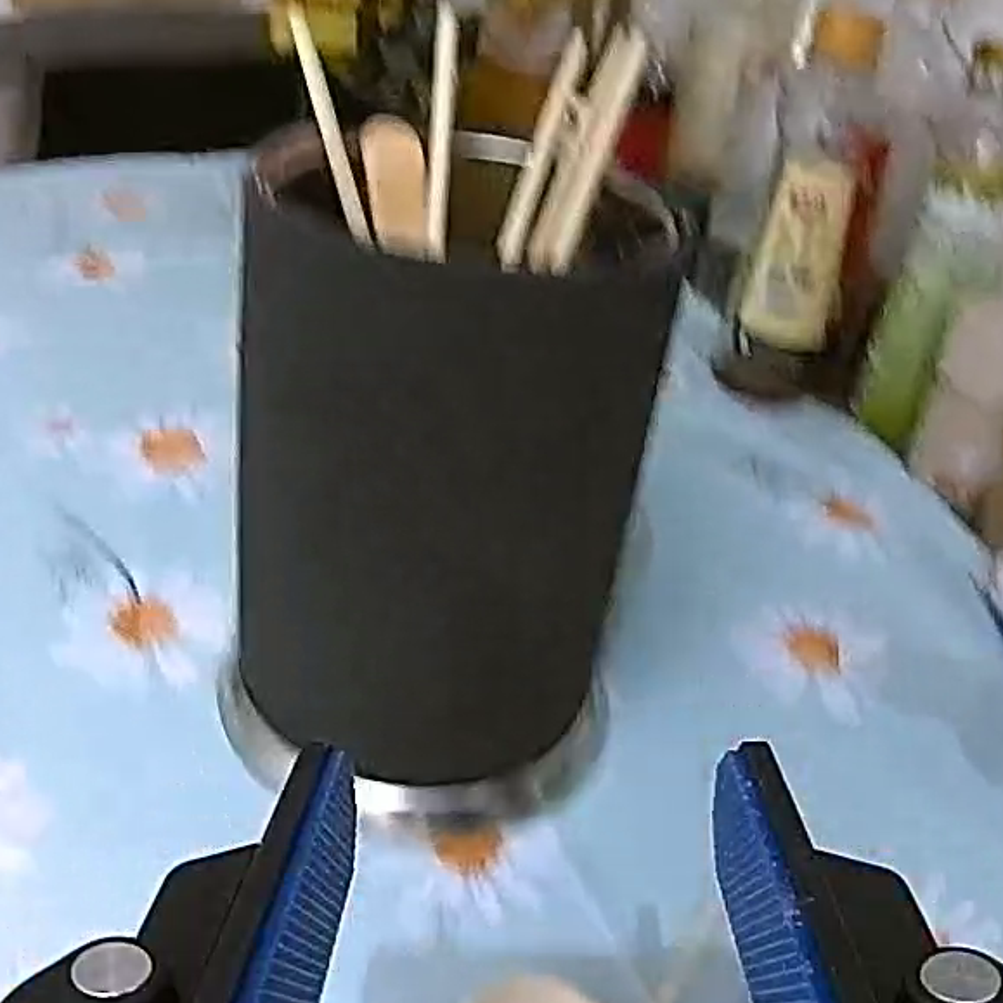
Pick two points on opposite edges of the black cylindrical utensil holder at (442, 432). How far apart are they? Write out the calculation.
Real span: about 18.1 cm
Edge pixels: (436, 789), (467, 134)
Apparent span = sqrt((467 - 436)^2 + (789 - 134)^2) = 656 px
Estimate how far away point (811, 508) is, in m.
0.46
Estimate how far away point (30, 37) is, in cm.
98.4
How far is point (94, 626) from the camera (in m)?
0.33
